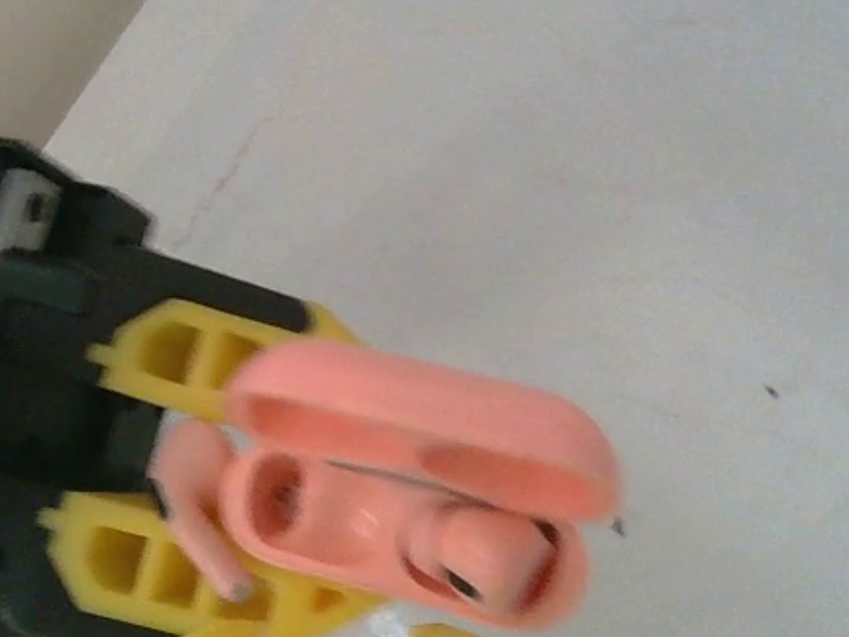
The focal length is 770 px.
Query: What's the distance to the salmon-pink charging case from the camera position? I need it in cm. Format: JSON
Result: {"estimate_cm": 12.4}
Query: Is the salmon-pink charging case's width under 3 cm? Format: JSON
Result: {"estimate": false}
